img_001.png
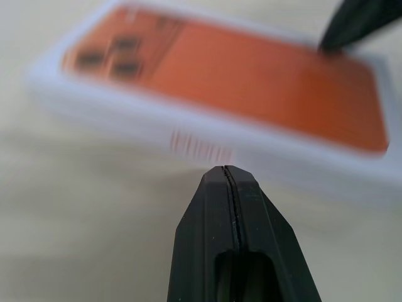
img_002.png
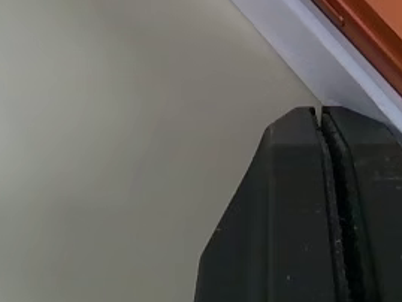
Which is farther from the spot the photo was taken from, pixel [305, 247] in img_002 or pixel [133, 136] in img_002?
Pixel [133, 136] in img_002.
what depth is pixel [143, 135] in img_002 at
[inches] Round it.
4 inches.
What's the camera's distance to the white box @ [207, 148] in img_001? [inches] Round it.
4 inches.
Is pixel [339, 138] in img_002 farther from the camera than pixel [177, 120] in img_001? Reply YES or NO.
NO.
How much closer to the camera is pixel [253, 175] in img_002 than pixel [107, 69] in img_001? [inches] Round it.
2 inches.
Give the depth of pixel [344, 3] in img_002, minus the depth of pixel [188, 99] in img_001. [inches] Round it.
-1 inch.
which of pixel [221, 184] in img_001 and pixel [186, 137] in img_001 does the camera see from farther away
Pixel [186, 137] in img_001.
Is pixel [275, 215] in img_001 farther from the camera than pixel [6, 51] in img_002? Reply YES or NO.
NO.
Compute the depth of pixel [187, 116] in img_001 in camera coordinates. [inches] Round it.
4 inches.
